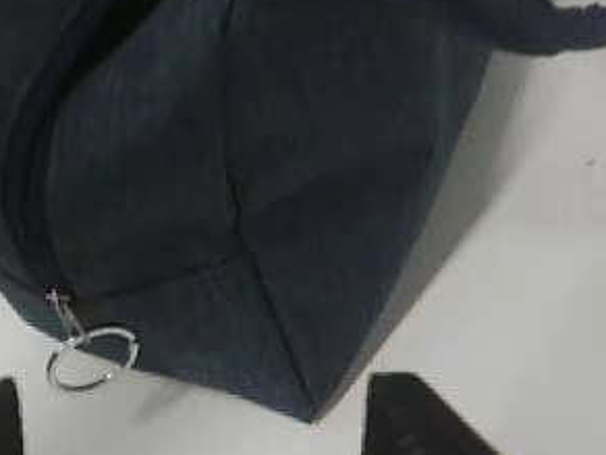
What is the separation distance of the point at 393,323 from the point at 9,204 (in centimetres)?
16.6

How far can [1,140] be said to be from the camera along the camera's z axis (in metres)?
0.246

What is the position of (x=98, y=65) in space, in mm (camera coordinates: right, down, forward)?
(-50, -40, 247)

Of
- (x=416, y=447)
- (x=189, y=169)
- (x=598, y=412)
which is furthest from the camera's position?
(x=598, y=412)

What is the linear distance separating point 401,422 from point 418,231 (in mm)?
255

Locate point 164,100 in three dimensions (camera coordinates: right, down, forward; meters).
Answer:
(-0.031, -0.029, 0.229)

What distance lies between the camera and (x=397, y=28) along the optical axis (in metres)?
0.275

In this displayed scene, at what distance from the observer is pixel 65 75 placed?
247 mm

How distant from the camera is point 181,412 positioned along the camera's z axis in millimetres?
368

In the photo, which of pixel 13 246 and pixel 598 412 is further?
pixel 598 412

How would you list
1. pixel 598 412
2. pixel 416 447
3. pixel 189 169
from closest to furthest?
pixel 416 447, pixel 189 169, pixel 598 412

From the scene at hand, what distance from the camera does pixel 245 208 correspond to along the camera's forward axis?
273 millimetres

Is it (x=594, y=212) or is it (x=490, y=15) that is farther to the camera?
(x=594, y=212)

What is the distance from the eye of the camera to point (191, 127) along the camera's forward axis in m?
0.236

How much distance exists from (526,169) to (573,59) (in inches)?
2.31

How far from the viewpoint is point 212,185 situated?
0.841 feet

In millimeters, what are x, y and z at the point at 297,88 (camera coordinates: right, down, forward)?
(-1, -35, 256)

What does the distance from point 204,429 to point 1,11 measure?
0.572ft

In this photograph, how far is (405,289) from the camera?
381 mm

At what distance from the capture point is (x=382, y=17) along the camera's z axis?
0.880 ft

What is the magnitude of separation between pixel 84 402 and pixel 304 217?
13.8 centimetres

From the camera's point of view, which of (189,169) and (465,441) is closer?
(465,441)

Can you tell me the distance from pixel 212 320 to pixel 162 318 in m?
0.015
